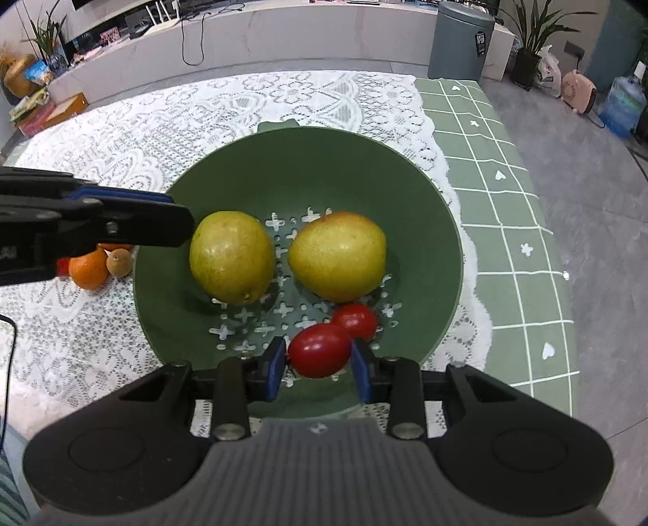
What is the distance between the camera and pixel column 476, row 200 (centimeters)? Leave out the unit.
27.5
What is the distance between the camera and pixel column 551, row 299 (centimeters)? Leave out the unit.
22.1
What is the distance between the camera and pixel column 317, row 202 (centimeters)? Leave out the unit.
25.8
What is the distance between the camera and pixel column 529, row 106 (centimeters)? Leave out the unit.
107.2
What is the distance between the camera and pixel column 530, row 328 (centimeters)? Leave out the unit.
21.2
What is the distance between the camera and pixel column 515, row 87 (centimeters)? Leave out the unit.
115.2
